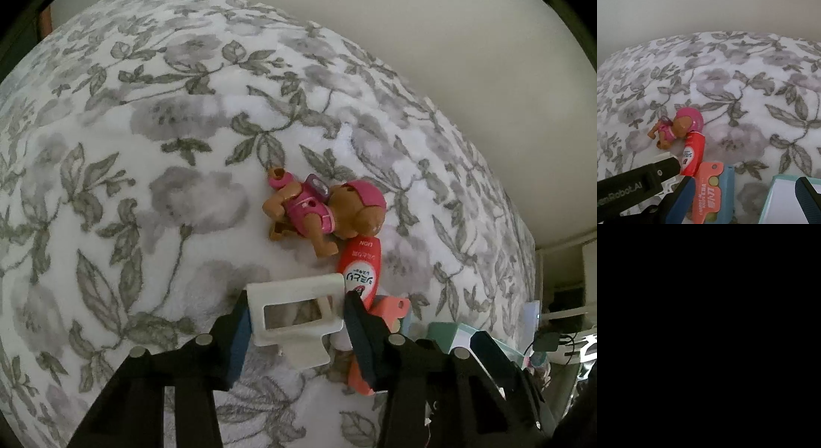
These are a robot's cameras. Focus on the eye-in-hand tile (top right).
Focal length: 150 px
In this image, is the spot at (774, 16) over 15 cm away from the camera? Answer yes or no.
yes
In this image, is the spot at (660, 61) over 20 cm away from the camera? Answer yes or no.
yes
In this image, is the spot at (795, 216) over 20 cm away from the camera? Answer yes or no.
no
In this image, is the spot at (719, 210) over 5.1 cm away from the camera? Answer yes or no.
yes
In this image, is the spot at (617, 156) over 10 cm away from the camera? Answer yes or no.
yes
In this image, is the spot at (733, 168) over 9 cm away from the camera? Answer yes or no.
yes
